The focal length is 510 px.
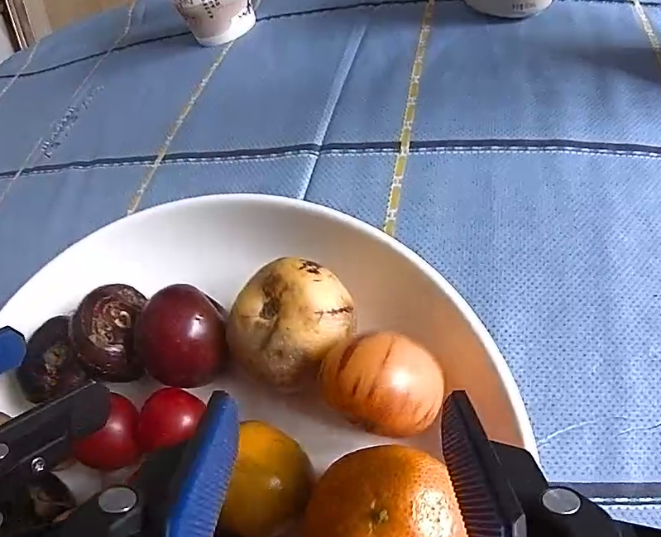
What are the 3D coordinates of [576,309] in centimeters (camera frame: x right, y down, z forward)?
(9.7, 1.6, 18.5)

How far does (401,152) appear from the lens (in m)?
0.26

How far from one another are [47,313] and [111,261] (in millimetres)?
42

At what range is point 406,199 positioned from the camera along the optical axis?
0.776 ft

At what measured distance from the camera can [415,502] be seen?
0.12 meters

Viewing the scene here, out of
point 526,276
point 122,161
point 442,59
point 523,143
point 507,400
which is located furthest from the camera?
point 122,161

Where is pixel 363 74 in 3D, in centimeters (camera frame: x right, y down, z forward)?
(2.0, -12.2, 30.2)

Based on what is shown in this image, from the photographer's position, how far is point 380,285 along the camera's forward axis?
0.18 m

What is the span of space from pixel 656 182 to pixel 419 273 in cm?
13.6

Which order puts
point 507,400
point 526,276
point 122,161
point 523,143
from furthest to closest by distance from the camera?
point 122,161 > point 523,143 > point 526,276 > point 507,400

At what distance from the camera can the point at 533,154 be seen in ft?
0.76

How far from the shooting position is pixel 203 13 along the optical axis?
0.35m

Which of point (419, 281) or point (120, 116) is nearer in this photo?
point (419, 281)

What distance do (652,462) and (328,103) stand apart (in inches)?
9.92

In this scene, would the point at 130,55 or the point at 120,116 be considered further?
the point at 130,55

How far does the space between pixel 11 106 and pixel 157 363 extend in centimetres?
44.1

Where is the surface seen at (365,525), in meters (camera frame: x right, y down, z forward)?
(0.009, 0.066, 0.119)

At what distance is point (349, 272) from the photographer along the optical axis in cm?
19.0

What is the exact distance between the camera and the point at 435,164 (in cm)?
24.5

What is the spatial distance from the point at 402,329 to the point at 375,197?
8.7cm

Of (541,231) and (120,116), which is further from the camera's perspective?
(120,116)

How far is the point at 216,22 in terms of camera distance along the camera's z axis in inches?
14.24

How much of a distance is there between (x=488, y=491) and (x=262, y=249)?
15.0 cm
